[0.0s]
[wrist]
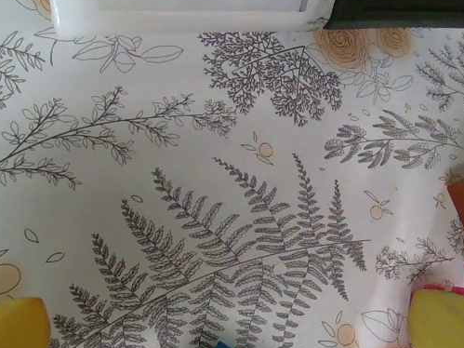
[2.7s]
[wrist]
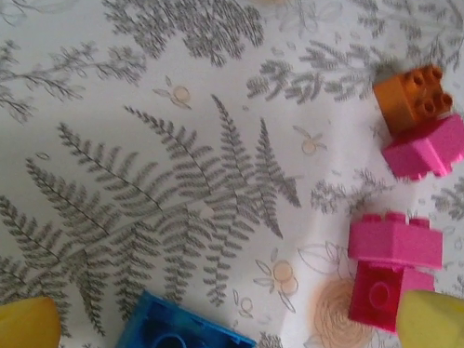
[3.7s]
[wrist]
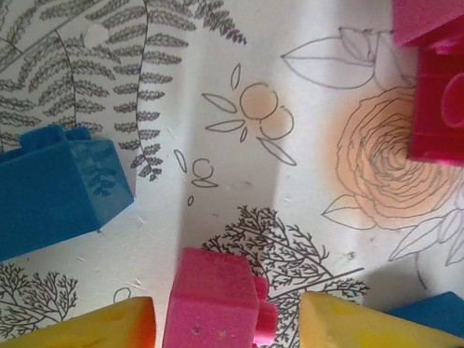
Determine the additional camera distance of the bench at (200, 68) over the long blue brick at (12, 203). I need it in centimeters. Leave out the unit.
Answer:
2.9
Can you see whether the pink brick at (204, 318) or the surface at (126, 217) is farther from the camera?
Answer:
surface at (126, 217)
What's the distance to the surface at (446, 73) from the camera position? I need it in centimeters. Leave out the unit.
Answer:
9.2
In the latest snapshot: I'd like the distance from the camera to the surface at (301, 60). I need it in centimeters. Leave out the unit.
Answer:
10.2
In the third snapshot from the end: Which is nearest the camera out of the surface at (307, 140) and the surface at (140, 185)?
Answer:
surface at (140, 185)
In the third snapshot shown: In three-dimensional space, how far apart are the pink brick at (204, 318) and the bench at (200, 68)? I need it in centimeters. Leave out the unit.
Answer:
6.5
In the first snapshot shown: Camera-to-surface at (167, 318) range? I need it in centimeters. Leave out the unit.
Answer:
14.9
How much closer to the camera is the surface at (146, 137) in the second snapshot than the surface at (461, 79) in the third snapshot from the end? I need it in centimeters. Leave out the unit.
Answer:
8.8
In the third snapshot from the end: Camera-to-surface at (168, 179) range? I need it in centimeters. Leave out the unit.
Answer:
16.1
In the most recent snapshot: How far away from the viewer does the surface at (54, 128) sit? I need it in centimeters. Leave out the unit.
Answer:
7.8
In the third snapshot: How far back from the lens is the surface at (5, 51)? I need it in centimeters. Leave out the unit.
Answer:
9.9
